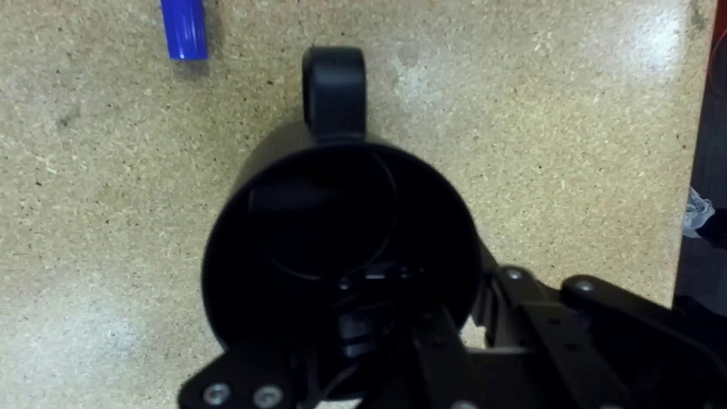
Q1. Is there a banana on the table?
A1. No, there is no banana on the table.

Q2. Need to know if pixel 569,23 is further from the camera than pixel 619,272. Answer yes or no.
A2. No

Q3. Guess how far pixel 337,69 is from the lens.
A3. 11.6 cm

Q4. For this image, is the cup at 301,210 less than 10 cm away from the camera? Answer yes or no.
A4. No

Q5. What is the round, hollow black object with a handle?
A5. A black mug

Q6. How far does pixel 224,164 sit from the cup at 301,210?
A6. 4.8 cm

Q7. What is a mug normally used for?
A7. It is normally used for drinking hot drinks such as coffee or tea.

